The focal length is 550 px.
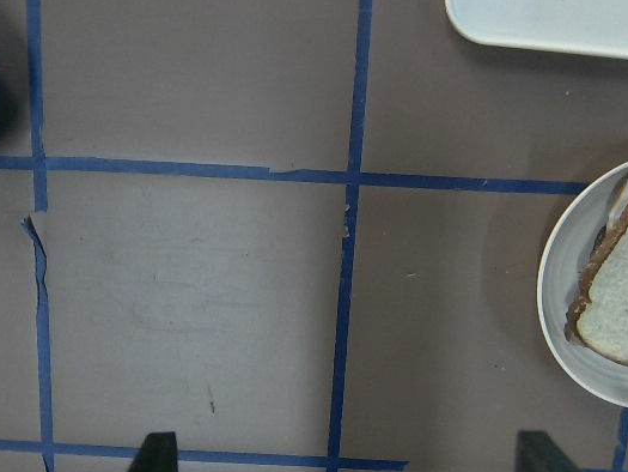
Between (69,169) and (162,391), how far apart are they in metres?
0.190

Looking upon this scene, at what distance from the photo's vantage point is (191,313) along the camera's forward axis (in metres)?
0.439

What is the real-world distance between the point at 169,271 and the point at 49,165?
4.73 inches

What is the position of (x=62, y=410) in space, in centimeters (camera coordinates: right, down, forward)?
(-20.7, 14.4, 45.0)

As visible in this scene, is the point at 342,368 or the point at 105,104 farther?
the point at 342,368

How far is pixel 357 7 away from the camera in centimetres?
40.5

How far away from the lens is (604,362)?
1.465 feet

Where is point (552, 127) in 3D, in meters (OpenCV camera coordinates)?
(0.178, -0.081, 0.422)

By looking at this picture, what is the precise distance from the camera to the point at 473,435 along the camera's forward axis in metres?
0.460

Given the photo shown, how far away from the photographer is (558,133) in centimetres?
42.3

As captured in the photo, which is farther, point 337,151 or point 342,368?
point 342,368

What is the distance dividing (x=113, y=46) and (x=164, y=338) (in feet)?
0.741

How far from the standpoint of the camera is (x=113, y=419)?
452mm

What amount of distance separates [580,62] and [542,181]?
0.089 meters

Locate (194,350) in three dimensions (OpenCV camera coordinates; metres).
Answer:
(-0.097, 0.092, 0.444)

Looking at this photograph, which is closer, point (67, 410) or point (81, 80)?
point (81, 80)

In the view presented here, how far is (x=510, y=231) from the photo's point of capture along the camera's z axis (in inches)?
17.11

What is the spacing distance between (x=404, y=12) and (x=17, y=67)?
28.7 centimetres

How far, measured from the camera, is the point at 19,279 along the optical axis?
431 mm

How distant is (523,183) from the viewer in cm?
42.8

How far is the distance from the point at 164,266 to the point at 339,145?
0.541 feet
